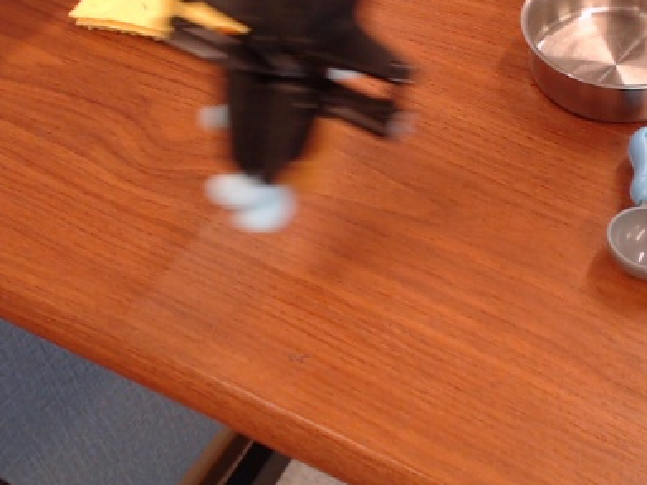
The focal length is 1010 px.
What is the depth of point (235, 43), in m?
0.359
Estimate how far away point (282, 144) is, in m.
0.363
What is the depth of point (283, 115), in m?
0.355
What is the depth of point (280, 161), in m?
0.368
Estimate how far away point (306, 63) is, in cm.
35.4
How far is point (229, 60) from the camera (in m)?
0.354
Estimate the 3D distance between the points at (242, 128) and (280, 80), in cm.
3.2
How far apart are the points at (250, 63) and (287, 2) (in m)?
0.035
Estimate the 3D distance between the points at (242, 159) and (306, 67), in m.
0.057
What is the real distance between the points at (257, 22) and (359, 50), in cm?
3.6
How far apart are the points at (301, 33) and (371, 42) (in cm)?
2.6
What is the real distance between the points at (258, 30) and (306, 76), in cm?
2.3
